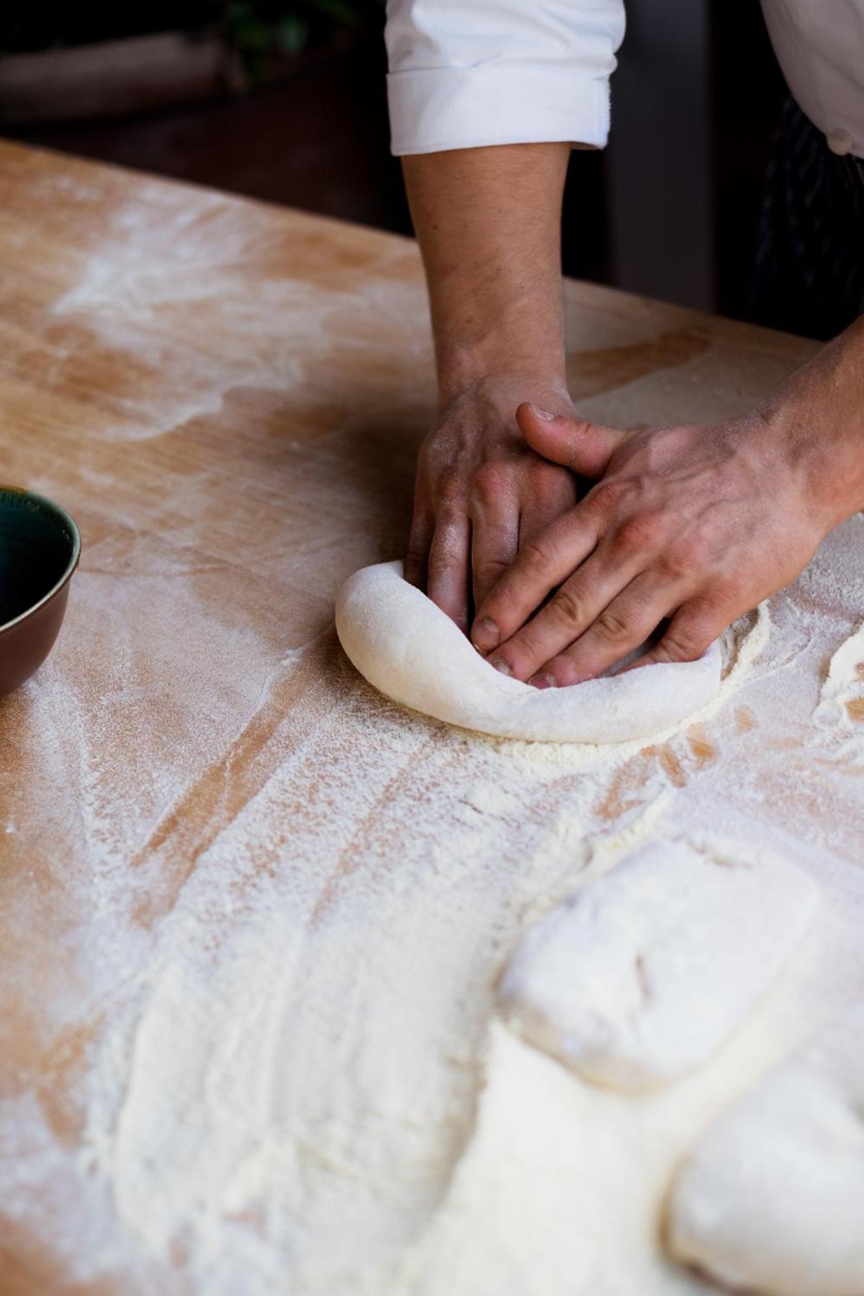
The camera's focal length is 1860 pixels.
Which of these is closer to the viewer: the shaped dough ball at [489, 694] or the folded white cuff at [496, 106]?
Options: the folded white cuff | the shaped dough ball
the shaped dough ball
